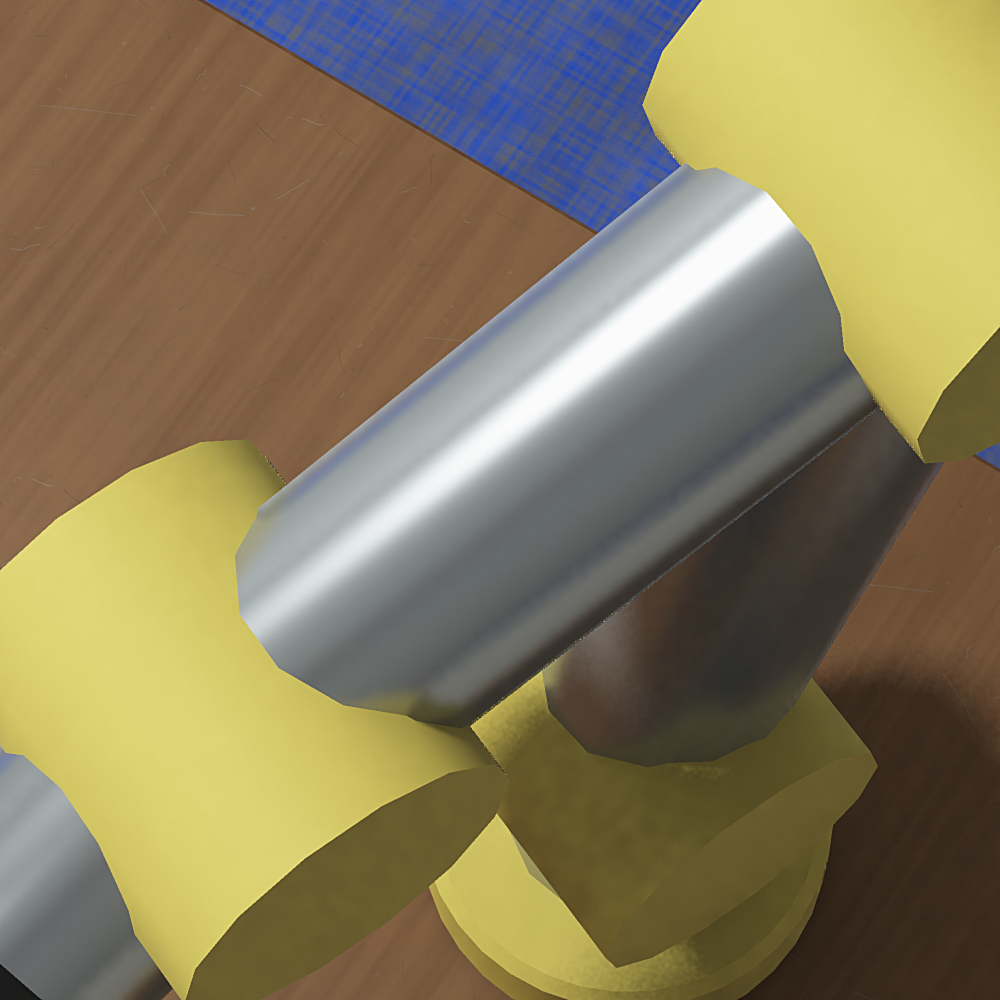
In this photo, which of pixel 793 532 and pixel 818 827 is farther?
pixel 818 827

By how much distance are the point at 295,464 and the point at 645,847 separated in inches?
9.91

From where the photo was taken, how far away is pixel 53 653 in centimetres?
97.0

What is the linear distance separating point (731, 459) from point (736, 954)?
0.319 metres

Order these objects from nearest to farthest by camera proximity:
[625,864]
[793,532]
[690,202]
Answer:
[690,202] < [793,532] < [625,864]

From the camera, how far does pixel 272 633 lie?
96.1 centimetres

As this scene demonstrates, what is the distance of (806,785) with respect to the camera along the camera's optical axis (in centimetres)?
112.7

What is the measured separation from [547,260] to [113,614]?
40.7 centimetres

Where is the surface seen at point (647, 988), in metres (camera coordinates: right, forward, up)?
(0.043, 1.219, -0.143)

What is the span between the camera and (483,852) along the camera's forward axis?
1235 mm

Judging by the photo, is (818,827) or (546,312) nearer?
(546,312)

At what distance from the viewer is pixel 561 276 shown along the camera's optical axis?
0.955m

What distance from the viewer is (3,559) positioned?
1.307 meters

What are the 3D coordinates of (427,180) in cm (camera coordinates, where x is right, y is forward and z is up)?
(-2.4, 135.6, 10.4)

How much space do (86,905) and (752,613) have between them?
0.187m

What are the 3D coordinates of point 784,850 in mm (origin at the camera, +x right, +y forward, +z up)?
(80, 1176, -99)

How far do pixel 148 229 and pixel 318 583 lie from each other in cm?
41.3

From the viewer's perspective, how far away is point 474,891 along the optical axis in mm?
1230

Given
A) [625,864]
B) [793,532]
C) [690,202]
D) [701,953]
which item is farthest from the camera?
[701,953]

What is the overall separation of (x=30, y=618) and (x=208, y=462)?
5.7 centimetres

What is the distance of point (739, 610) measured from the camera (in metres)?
1.046

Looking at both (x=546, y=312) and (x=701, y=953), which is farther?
(x=701, y=953)

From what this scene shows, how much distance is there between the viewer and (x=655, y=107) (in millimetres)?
945
